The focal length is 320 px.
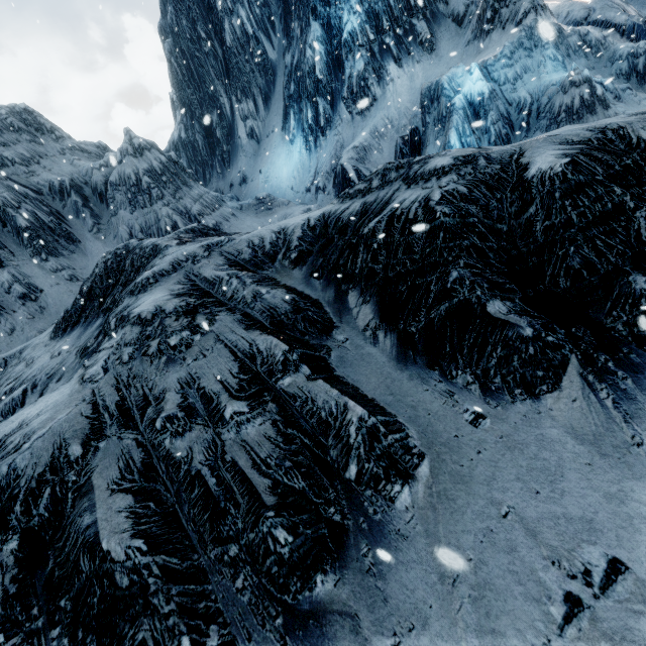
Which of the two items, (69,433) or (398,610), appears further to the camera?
(69,433)

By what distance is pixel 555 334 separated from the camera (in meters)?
3.04

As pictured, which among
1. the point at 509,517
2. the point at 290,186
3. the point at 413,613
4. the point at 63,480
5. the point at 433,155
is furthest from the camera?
the point at 290,186

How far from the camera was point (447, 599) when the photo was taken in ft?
6.79

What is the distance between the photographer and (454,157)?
4.48 m

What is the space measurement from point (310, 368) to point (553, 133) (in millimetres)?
4442

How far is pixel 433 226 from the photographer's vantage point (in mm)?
3898

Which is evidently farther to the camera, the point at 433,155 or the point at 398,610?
the point at 433,155

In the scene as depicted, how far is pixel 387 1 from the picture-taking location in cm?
1705

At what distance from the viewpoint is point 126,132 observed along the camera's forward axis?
16031 millimetres

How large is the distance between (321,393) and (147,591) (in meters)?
1.96

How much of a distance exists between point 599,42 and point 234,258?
13.9m

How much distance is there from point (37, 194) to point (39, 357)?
41.2 ft

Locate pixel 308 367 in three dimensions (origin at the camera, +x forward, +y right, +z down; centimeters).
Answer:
(351, -16, 49)

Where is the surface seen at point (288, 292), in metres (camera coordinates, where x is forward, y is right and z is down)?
(4.84, -0.52, -0.46)

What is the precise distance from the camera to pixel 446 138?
1114 centimetres

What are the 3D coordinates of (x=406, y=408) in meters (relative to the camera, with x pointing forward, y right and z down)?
(3.12, 0.80, 0.82)

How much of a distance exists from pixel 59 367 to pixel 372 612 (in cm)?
784

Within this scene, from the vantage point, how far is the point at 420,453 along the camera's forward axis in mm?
2725

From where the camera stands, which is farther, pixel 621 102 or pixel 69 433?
pixel 621 102

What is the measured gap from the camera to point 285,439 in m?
2.96

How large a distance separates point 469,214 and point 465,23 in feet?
63.9

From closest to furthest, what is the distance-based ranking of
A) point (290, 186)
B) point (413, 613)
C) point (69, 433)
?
point (413, 613) → point (69, 433) → point (290, 186)
